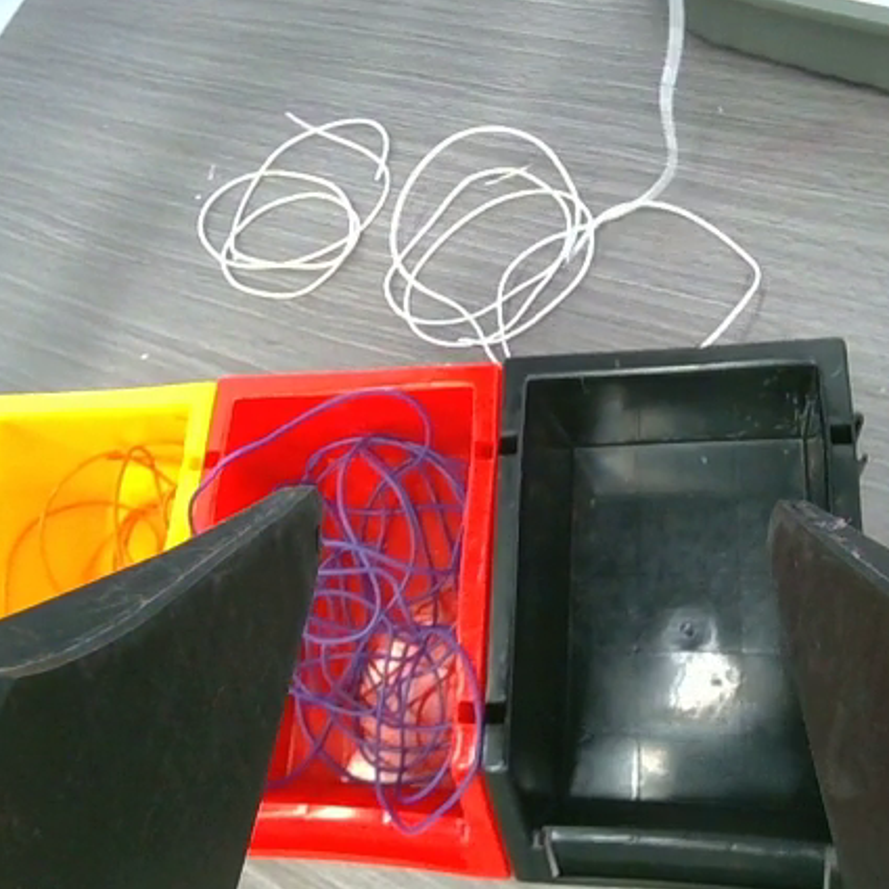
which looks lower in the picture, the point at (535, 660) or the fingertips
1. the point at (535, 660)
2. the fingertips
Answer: 1
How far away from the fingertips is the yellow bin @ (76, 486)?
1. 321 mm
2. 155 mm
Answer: 1
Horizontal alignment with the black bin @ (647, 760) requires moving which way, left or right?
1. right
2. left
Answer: 1
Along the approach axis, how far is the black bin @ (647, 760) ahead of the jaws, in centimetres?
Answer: 2.0 cm.
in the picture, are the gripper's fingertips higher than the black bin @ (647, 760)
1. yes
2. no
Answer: 1
